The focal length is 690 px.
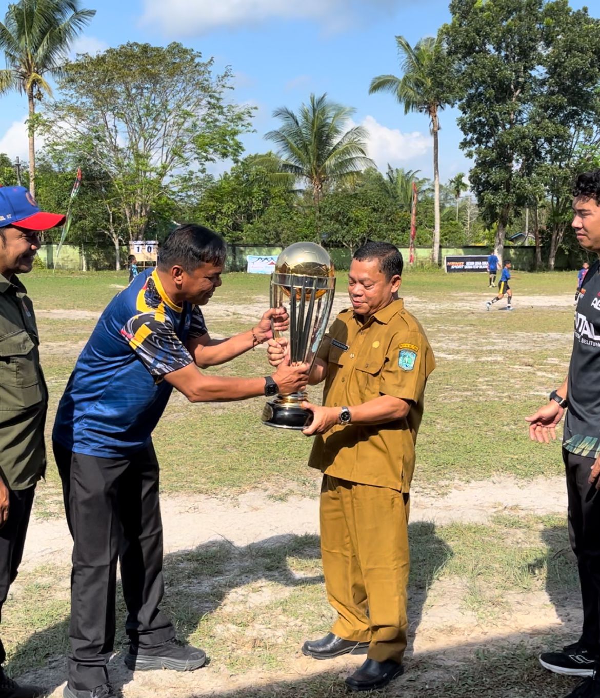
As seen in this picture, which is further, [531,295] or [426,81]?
[426,81]

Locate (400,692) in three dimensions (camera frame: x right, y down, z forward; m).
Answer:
(0.43, 1.48, 2.99)

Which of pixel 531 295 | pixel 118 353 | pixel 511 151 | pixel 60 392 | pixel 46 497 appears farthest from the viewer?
pixel 511 151

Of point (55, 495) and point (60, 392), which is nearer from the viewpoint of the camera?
point (55, 495)

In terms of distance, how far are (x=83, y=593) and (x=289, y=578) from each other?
4.78 ft

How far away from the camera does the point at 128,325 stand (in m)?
2.81

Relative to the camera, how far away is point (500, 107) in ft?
128

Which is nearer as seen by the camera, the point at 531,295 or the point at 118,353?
the point at 118,353

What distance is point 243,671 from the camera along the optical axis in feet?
10.3

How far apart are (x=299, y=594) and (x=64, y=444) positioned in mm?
1626

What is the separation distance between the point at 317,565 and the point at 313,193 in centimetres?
4192

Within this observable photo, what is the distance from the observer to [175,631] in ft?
10.9

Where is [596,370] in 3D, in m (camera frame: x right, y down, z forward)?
(1.24, 0.09, 2.91)

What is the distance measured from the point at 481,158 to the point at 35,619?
40.1 meters

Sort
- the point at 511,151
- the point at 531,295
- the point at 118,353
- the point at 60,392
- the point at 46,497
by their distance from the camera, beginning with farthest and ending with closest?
the point at 511,151 > the point at 531,295 > the point at 60,392 > the point at 46,497 > the point at 118,353

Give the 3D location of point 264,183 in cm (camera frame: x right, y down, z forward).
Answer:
(-225, -1043, 4388)

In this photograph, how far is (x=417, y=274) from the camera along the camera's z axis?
39.7 meters

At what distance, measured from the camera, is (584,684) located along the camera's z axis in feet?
9.40

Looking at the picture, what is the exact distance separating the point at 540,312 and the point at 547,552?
55.0ft

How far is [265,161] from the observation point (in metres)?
42.2

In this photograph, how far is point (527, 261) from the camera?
1826 inches

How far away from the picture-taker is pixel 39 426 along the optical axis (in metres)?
2.95

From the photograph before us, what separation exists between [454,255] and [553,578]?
40.6 metres
